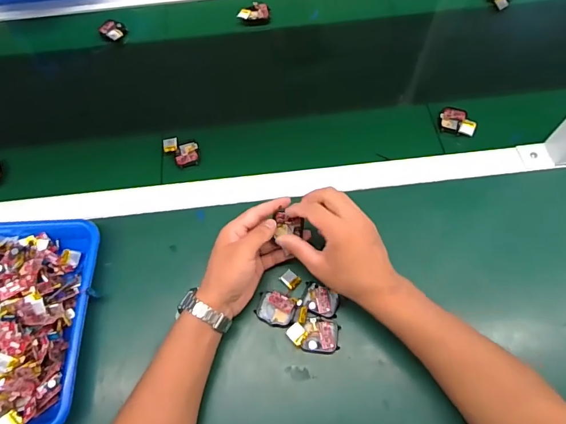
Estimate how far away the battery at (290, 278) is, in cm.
49.8
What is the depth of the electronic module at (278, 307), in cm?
48.0
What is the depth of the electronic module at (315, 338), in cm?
46.5
